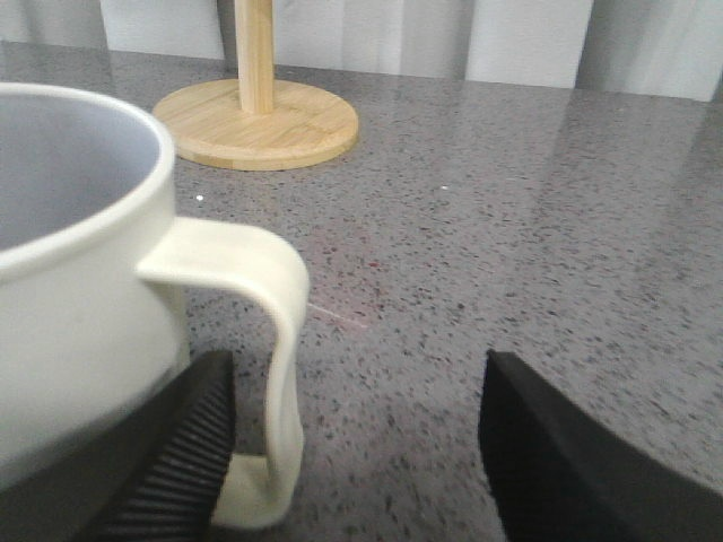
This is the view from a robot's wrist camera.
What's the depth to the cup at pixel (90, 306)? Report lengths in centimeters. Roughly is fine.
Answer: 9cm
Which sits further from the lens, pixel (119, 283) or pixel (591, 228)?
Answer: Pixel (591, 228)
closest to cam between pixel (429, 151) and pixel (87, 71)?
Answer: Pixel (429, 151)
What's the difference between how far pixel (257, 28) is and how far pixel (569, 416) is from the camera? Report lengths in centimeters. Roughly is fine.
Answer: 24cm
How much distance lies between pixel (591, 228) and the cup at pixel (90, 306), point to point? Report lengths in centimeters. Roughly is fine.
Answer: 26cm
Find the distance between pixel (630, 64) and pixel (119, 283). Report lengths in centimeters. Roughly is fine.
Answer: 50cm
